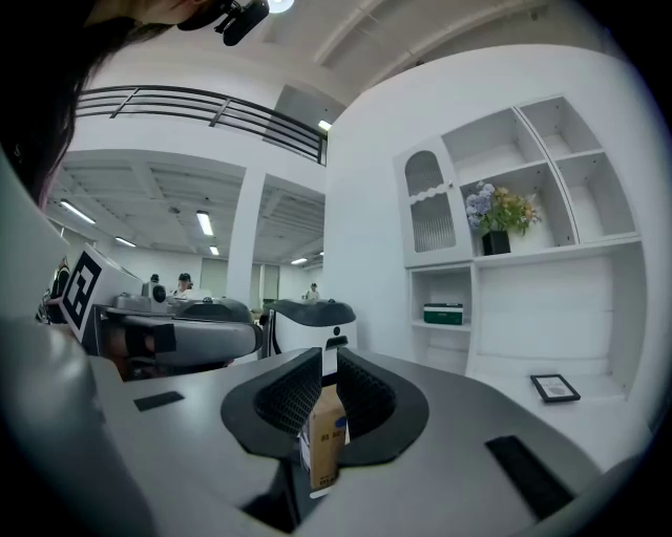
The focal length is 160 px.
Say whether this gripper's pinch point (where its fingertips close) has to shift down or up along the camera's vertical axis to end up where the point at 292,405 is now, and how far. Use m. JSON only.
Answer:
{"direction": "down", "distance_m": 0.024}

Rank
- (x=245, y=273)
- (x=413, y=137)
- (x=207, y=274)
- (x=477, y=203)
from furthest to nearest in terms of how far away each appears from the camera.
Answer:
(x=207, y=274)
(x=245, y=273)
(x=413, y=137)
(x=477, y=203)

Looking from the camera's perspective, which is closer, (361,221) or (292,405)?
(292,405)

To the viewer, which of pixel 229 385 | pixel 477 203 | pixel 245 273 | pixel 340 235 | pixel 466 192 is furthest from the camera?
pixel 340 235

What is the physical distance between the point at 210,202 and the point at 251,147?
1.610 meters

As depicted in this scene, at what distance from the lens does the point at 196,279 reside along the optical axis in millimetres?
4527

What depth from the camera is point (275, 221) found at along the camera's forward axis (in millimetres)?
3148

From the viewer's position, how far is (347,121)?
1.741 m

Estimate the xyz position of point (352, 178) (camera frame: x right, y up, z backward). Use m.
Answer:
(0.180, 0.926, -1.509)

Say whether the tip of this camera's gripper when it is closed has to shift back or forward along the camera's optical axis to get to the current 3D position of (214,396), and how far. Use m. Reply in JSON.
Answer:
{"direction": "back", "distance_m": 0.063}

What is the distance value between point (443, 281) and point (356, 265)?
2.362ft

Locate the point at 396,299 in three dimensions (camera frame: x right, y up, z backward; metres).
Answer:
(0.406, -0.206, -0.999)

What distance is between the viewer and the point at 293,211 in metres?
2.778

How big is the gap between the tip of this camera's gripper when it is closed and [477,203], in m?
0.722

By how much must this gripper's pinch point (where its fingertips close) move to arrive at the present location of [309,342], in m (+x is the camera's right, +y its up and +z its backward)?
(-0.133, -0.353, -0.709)

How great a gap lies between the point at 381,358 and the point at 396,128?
1.677 meters

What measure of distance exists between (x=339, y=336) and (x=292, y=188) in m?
1.711

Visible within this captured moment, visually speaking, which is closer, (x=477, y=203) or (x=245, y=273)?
(x=477, y=203)

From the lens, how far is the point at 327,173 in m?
1.968

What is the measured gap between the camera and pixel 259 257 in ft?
15.934

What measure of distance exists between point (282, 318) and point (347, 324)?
0.389 m

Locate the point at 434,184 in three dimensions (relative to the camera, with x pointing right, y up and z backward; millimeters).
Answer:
(455, 387, -608)

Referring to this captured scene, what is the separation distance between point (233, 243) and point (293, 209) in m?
1.683

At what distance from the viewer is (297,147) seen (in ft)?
6.527

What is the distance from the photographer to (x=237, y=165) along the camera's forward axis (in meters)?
1.301

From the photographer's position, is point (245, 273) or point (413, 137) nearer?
point (413, 137)

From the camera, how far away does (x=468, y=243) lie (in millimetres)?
488
